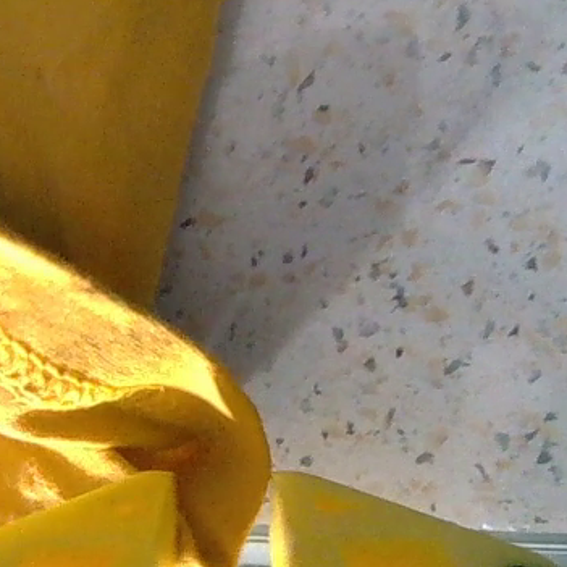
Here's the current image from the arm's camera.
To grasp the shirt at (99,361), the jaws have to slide left.
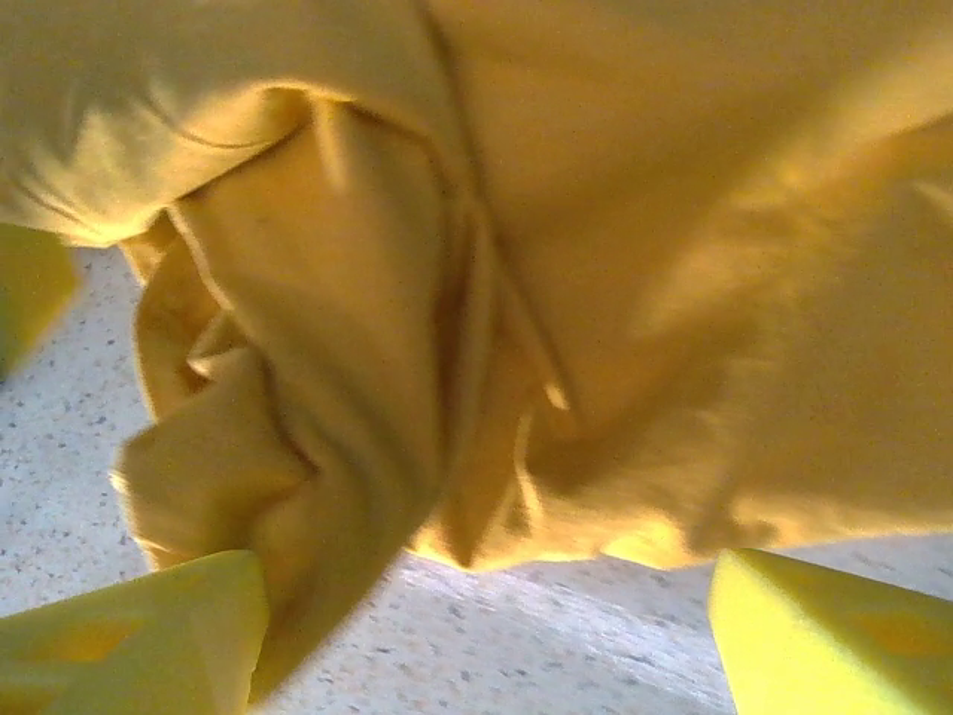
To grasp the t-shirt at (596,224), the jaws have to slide right.
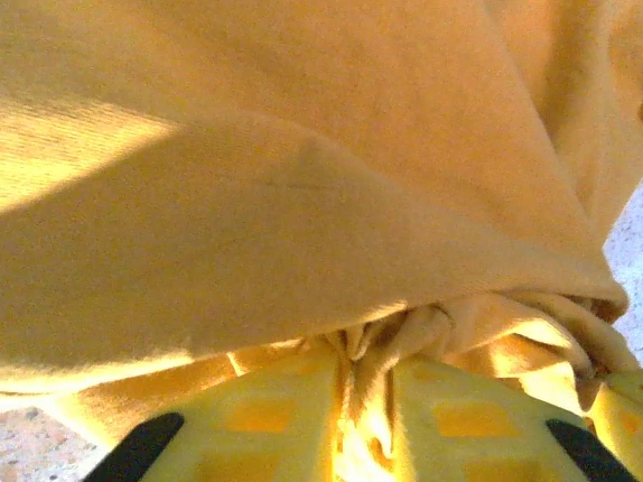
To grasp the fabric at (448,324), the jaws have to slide right.
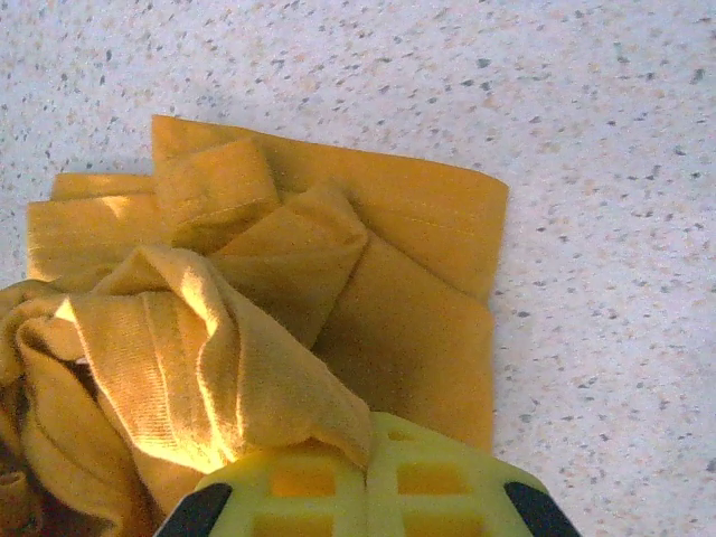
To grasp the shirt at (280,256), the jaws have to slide left.
